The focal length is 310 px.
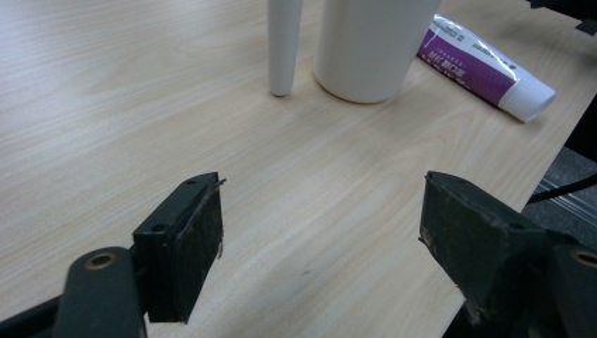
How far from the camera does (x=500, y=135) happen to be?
220 mm

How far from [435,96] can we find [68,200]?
0.834ft

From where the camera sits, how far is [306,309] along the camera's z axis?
129 millimetres

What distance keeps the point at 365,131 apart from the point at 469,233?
0.137 m

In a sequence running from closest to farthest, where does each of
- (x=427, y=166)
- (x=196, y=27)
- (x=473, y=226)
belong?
(x=473, y=226) → (x=427, y=166) → (x=196, y=27)

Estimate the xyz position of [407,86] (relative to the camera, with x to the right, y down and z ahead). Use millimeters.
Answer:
(90, -67, 249)

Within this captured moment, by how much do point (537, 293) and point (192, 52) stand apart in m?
0.255

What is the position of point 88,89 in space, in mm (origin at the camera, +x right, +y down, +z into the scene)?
(-141, -53, 203)

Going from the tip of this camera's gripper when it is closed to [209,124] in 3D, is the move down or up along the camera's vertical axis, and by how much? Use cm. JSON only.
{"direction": "up", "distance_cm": 3.5}

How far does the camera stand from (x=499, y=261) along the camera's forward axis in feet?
0.215

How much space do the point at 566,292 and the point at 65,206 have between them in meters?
0.185

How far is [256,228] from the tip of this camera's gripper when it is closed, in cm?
5.4

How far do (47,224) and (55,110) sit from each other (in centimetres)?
8.5

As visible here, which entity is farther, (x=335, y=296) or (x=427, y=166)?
(x=427, y=166)

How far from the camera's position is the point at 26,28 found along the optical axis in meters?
0.239

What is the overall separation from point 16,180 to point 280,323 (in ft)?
0.490

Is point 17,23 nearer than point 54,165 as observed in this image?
No

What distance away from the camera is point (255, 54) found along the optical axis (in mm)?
254

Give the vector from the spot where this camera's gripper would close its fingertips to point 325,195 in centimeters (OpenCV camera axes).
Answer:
(0.5, 0.8, 5.6)

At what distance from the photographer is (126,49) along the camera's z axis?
237 mm

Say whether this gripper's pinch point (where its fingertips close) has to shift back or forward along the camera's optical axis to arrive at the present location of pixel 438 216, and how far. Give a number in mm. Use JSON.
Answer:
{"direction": "back", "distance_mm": 24}

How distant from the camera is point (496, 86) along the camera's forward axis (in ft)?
0.754

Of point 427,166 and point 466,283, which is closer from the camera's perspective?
point 466,283

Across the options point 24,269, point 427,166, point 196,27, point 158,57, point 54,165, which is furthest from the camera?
point 196,27

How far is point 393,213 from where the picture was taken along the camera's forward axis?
16.6cm

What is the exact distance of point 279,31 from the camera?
17.9 cm

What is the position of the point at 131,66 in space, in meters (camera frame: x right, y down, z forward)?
(-0.123, -0.075, 0.225)
